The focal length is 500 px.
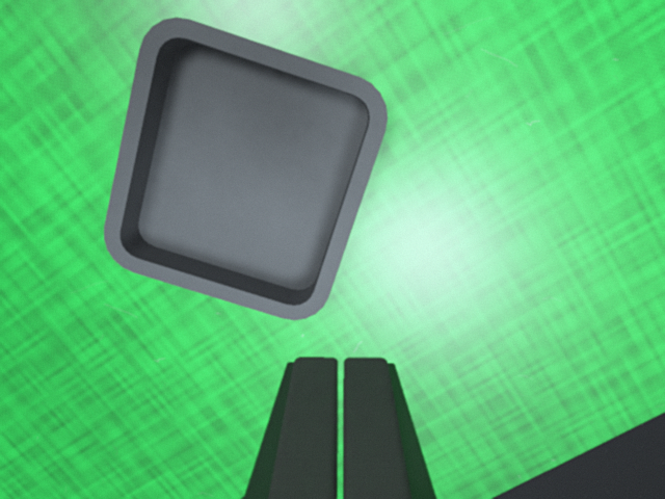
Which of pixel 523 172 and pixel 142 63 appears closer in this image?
pixel 142 63

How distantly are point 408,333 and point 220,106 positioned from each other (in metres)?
0.138

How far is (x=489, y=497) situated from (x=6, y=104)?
30.9 cm

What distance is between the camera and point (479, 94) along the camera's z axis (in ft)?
0.707

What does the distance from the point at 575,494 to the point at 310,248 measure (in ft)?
4.909

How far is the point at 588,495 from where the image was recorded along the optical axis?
1380 millimetres

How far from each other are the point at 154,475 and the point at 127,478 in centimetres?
1.5

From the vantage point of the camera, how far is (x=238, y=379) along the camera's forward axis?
0.256m

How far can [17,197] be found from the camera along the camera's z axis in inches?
9.21

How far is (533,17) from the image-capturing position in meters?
0.207

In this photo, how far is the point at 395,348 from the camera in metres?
0.249

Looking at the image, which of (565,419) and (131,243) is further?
(565,419)

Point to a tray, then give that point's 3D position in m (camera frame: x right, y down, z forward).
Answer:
[240,168], at (-0.041, -0.036, 0.224)

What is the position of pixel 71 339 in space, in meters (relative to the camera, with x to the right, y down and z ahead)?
(-0.133, 0.046, 0.253)

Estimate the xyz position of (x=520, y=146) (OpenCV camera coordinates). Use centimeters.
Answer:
(8.3, -4.6, 22.1)

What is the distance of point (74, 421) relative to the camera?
0.873ft

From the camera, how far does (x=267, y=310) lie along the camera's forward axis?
221mm
